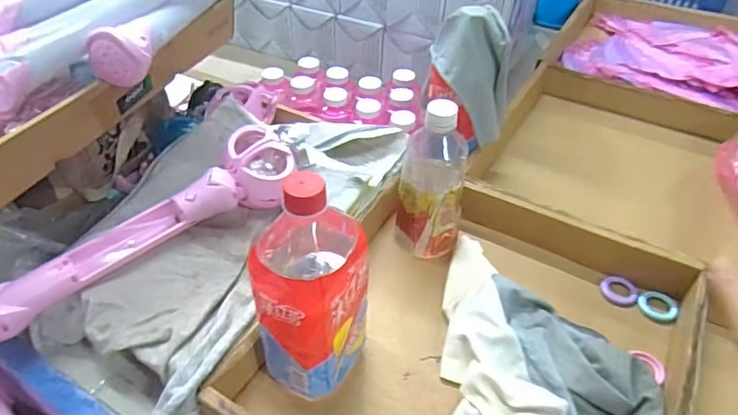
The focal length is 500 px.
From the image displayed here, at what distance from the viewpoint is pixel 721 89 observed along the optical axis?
31.34 inches

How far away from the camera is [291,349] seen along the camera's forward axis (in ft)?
1.31

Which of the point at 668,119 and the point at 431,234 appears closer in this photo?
the point at 431,234

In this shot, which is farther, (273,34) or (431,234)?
(273,34)

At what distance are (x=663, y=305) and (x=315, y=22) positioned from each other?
66.7cm

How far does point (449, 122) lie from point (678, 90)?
516mm

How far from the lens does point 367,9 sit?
0.81 metres

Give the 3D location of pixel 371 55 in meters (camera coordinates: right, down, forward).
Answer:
(0.003, -0.259, 0.855)

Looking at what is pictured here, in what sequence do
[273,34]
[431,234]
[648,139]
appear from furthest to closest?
1. [273,34]
2. [648,139]
3. [431,234]

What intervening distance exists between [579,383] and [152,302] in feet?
1.31

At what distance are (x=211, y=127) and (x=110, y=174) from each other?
142 mm

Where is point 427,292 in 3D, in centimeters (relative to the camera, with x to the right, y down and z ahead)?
(6.5, 9.5, 55.8)

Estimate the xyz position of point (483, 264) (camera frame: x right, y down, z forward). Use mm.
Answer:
(130, 65, 567)

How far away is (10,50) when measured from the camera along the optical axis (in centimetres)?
44.8

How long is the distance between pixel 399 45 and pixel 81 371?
0.63 meters

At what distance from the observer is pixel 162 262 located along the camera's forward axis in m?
0.51

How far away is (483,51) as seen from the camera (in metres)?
0.59

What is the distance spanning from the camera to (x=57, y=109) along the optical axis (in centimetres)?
44.3

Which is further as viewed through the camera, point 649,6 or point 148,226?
point 649,6

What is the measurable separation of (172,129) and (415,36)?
396mm

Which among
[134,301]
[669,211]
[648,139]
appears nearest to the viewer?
[134,301]

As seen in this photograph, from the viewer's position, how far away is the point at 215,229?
21.92 inches

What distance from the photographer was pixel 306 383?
1.414 feet
